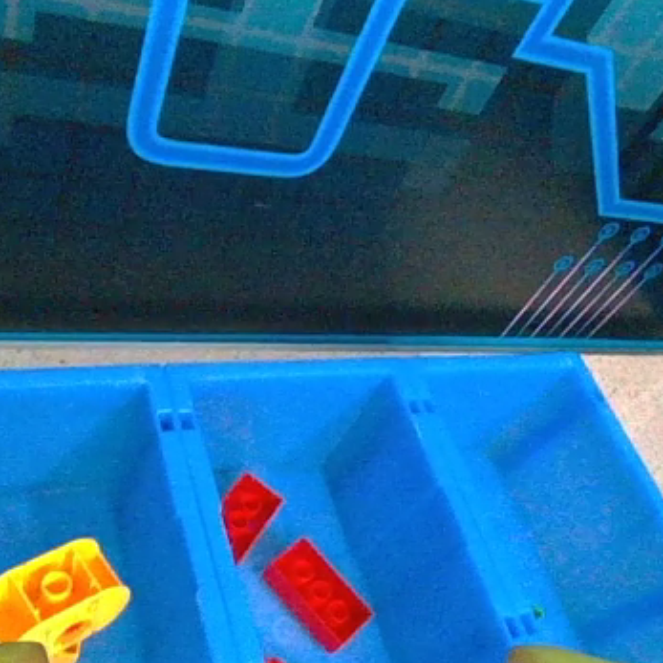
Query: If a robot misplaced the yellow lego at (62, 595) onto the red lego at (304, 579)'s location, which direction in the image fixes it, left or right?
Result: left
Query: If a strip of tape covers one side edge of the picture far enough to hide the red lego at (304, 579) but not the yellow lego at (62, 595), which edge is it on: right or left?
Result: right
